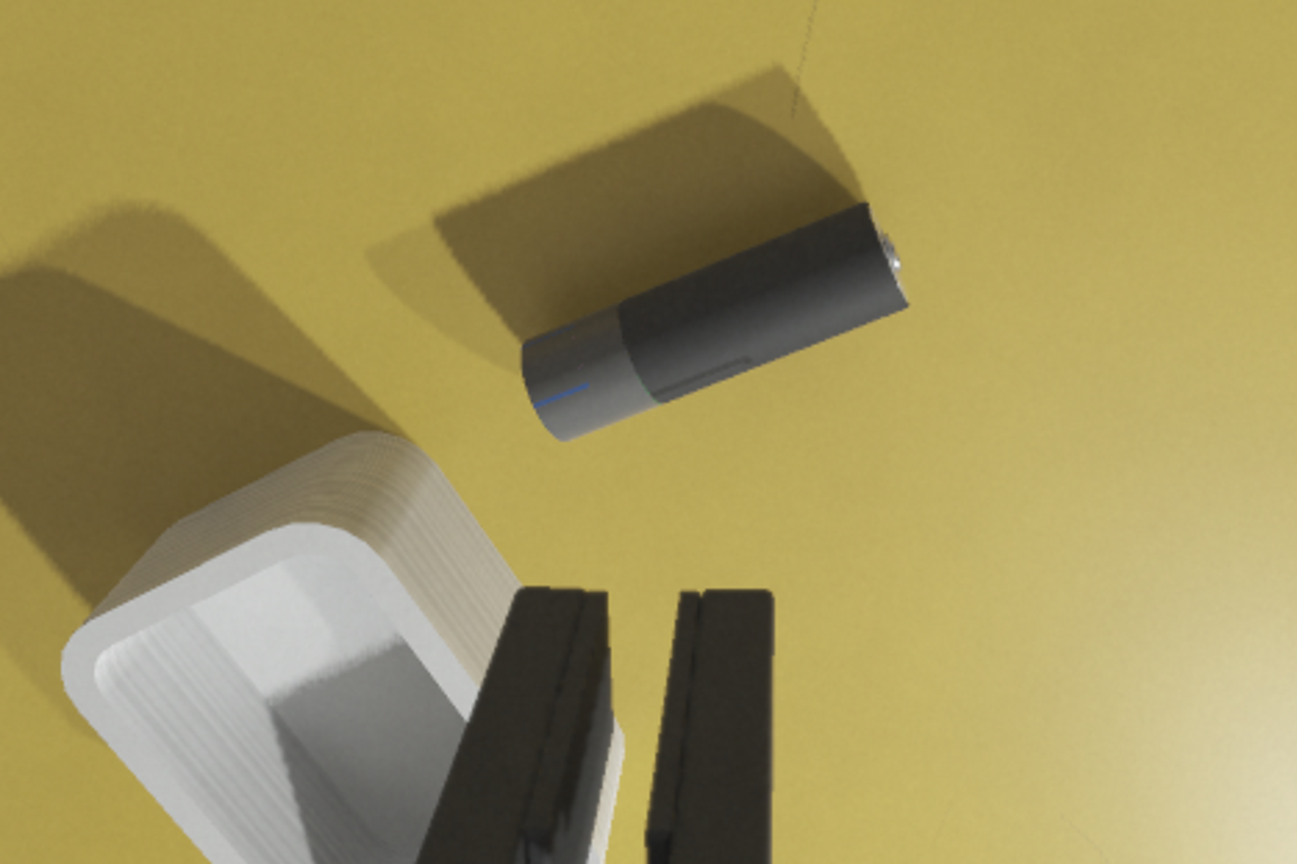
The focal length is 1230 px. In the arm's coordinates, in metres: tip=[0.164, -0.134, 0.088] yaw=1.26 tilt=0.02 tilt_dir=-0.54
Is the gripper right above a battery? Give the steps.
Battery: at (715, 323)
Where the gripper would land: (714, 272)
Offset right in the picture: about 0.000 m
Offset up in the picture: about -0.007 m
Picture right, in the arm's axes = (cos(yaw), sin(yaw)) = (cos(1.26), sin(1.26)) = (0.306, 0.952)
Picture up, in the arm's axes = (-sin(yaw), cos(yaw)) = (-0.952, 0.306)
Move = offset right * picture right + offset up * picture up = 0.000 * (0.306, 0.952) + (-0.007) * (-0.952, 0.306) = (0.007, -0.002) m
New position = tip + move = (0.164, -0.134) + (0.007, -0.002) = (0.171, -0.136) m
Length of the move = sqrt(0.007^2 + (-0.002)^2) = 0.007 m
Lined up (within 0.02 m)? 0.007 < 0.02, so yes
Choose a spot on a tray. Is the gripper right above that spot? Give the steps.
Tray: at (306, 673)
Where the gripper would land: (714, 272)
Offset right in the picture: about -0.091 m
Offset up in the picture: about -0.097 m
Picture right, in the arm's axes = (cos(yaw), sin(yaw)) = (cos(1.26), sin(1.26)) = (0.306, 0.952)
Picture up, in the arm's axes = (-sin(yaw), cos(yaw)) = (-0.952, 0.306)
Move = offset right * picture right + offset up * picture up = -0.091 * (0.306, 0.952) + (-0.097) * (-0.952, 0.306) = (0.064, -0.116) m
New position = tip + move = (0.164, -0.134) + (0.064, -0.116) = (0.228, -0.250) m
Length of the move = sqrt(0.064^2 + (-0.116)^2) = 0.132 m
Lined up (within 0.02 m)? 0.132 >= 0.02, so no
